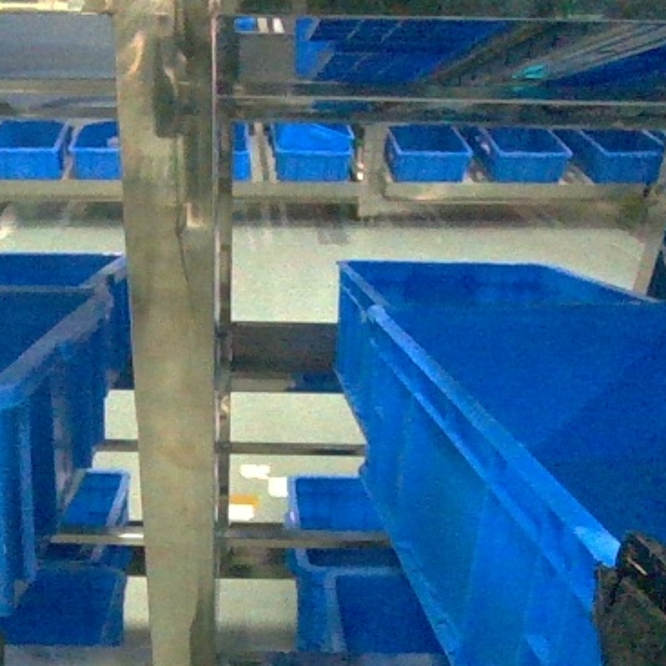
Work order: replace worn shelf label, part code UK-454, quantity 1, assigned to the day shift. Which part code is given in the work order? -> The part code is UK-454.
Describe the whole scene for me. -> Blue plastic bins sit on metal racks, with large ones close to the camera on both sides of an upright metal post. More blue bins are lined up on a shelf in the background, and others can be seen lower down. The floor is pale, with a few white and orange pieces that look like paper or labels.
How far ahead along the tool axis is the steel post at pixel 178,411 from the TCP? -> 22.2 cm
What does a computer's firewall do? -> A firewall monitors network traffic and blocks connections that its rules do not allow.
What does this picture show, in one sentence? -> It shows a close view of metal shelving holding many open blue plastic bins, with another row of bins beyond it.
